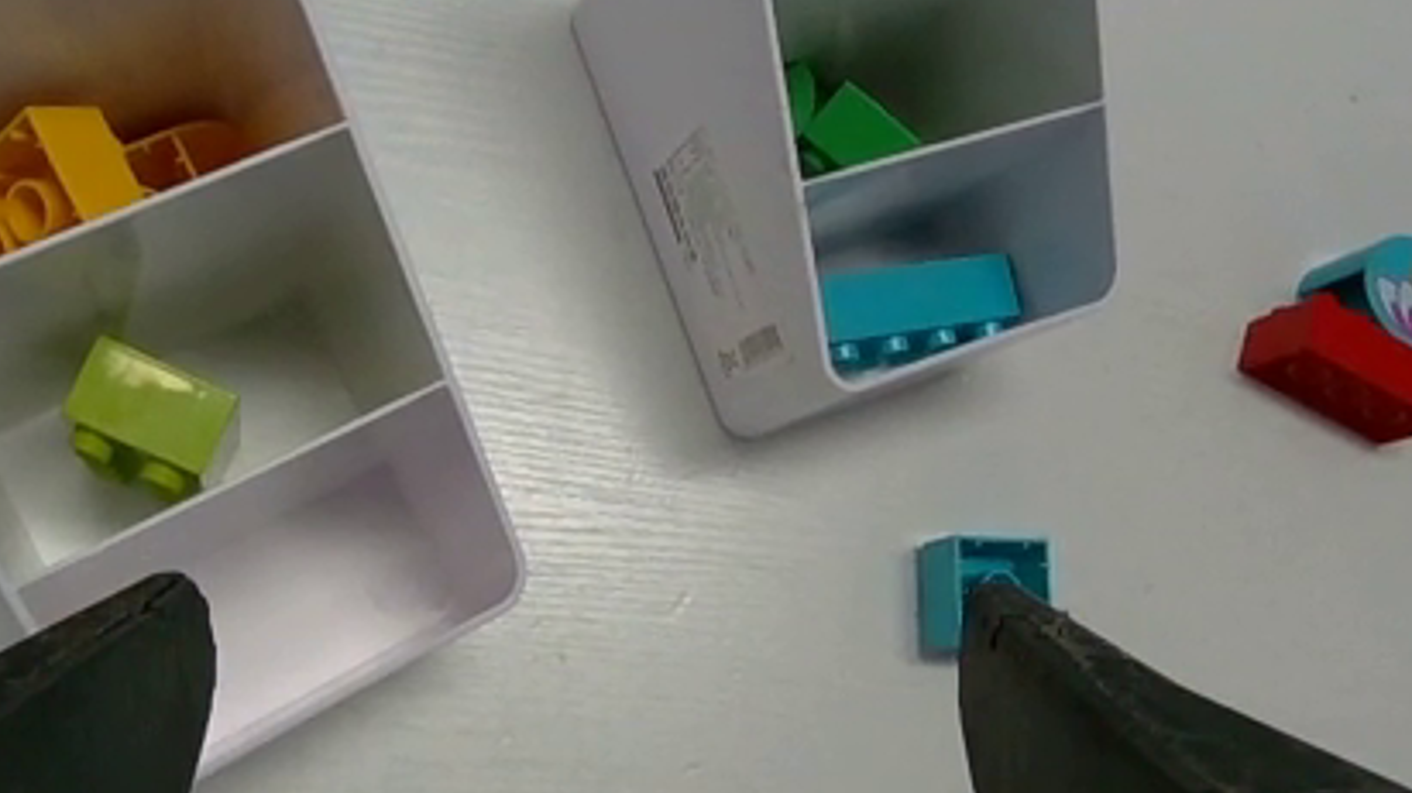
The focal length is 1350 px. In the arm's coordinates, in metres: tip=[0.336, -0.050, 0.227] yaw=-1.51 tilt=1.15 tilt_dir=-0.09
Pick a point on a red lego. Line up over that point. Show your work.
Red lego: at (1348, 358)
Going straight down, the gripper lands at: (339, 713)
Offset right in the image ≈ 0.307 m
Offset up in the image ≈ 0.116 m
Image right, in the arm's axes = (cos(yaw), sin(yaw)) = (cos(-1.51), sin(-1.51)) = (0.061, -0.998)
Image up, in the arm's axes = (-sin(yaw), cos(yaw)) = (0.998, 0.061)
Move = offset right * image right + offset up * image up = 0.307 * (0.061, -0.998) + 0.116 * (0.998, 0.061) = (0.134, -0.299) m
Target = tip + move = (0.336, -0.050) + (0.134, -0.299) = (0.470, -0.349) m
Distance to move = sqrt(0.134^2 + (-0.299)^2) = 0.328 m
Already lined up (within 0.02 m)? 0.328 >= 0.02, so no
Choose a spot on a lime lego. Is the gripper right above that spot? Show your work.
Lime lego: at (146, 406)
Going straight down, the gripper lands at: (339, 713)
Offset right in the image ≈ -0.052 m
Offset up in the image ≈ 0.058 m
Image right, in the arm's axes = (cos(yaw), sin(yaw)) = (cos(-1.51), sin(-1.51)) = (0.061, -0.998)
Image up, in the arm's axes = (-sin(yaw), cos(yaw)) = (0.998, 0.061)
Move = offset right * image right + offset up * image up = -0.052 * (0.061, -0.998) + 0.058 * (0.998, 0.061) = (0.055, 0.055) m
Target = tip + move = (0.336, -0.050) + (0.055, 0.055) = (0.391, 0.005) m
Distance to move = sqrt(0.055^2 + 0.055^2) = 0.078 m
Lined up (within 0.02 m)? 0.078 >= 0.02, so no
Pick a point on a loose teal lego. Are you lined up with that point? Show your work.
Loose teal lego: at (939, 599)
Going straight down, the gripper lands at: (339, 713)
Offset right in the image ≈ 0.168 m
Offset up in the image ≈ 0.036 m
Image right, in the arm's axes = (cos(yaw), sin(yaw)) = (cos(-1.51), sin(-1.51)) = (0.061, -0.998)
Image up, in the arm's axes = (-sin(yaw), cos(yaw)) = (0.998, 0.061)
Move = offset right * image right + offset up * image up = 0.168 * (0.061, -0.998) + 0.036 * (0.998, 0.061) = (0.046, -0.165) m
Target = tip + move = (0.336, -0.050) + (0.046, -0.165) = (0.382, -0.215) m
Distance to move = sqrt(0.046^2 + (-0.165)^2) = 0.171 m
Lined up (within 0.02 m)? 0.171 >= 0.02, so no
